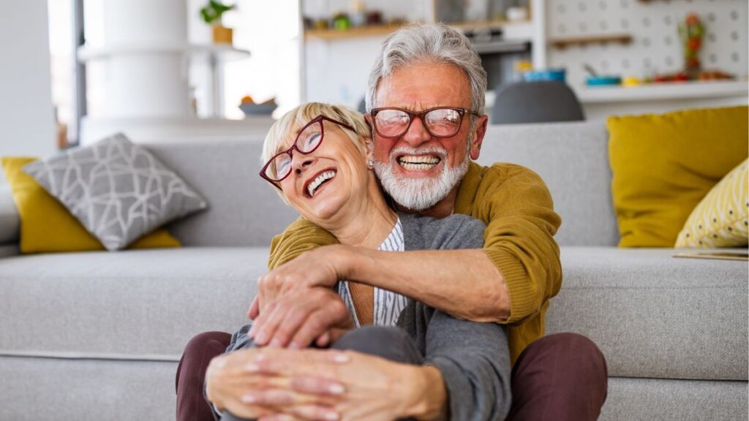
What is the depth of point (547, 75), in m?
5.24
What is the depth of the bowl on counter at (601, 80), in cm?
613.3
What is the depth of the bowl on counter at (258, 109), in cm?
420.3
